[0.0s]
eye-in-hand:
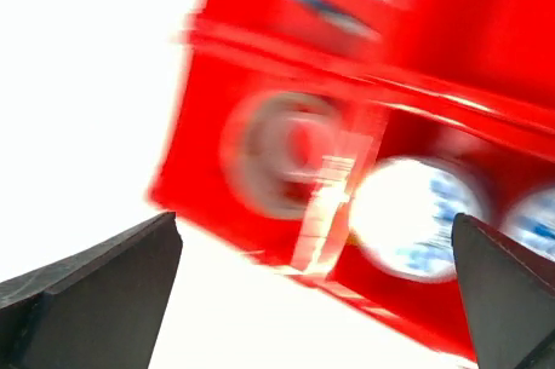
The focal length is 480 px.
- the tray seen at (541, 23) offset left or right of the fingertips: Right 128 millimeters.
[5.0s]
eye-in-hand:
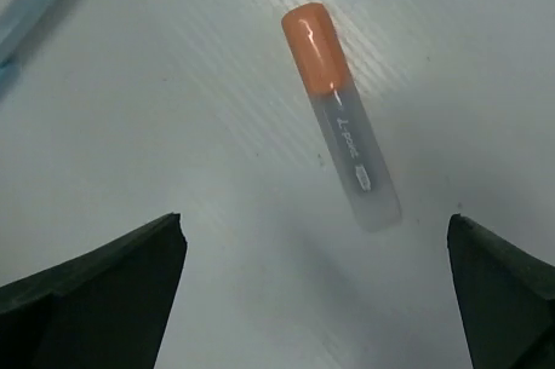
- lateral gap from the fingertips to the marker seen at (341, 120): Right 9 millimeters.
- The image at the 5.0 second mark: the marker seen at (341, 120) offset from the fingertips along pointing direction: 93 millimeters.
